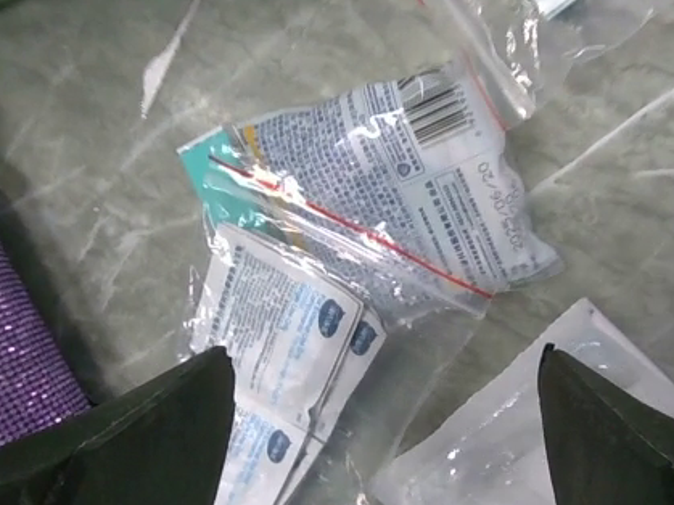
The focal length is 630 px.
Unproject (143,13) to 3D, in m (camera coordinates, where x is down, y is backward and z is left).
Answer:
(-0.075, -0.209, 0.060)

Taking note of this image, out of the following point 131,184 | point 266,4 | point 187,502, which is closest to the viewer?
point 187,502

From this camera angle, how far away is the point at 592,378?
0.376 ft

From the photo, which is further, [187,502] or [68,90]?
[68,90]

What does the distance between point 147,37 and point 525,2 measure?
11.8 centimetres

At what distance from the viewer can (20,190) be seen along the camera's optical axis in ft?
0.775

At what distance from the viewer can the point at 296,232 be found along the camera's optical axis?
0.601 ft

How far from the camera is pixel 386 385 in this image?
7.62 inches

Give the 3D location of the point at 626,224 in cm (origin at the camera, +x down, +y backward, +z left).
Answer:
(-0.8, -16.8, -8.0)

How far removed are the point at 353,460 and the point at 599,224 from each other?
109 mm

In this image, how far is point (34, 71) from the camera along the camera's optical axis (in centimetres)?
22.6

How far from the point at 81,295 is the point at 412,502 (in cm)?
13.7

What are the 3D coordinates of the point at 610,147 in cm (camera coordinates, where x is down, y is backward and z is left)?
(-2.9, -16.7, -7.5)

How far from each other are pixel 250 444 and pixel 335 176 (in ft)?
0.304

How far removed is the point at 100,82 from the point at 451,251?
0.131 m

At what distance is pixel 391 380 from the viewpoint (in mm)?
193

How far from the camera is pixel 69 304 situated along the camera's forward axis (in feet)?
0.776

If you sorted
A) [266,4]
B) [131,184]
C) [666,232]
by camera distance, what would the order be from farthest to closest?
[131,184] > [266,4] > [666,232]

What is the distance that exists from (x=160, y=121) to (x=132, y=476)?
0.141 metres

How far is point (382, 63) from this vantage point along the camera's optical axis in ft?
0.609

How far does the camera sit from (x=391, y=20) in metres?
0.183

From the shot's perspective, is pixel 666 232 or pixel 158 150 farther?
pixel 158 150

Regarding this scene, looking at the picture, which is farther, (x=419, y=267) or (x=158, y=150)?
(x=158, y=150)
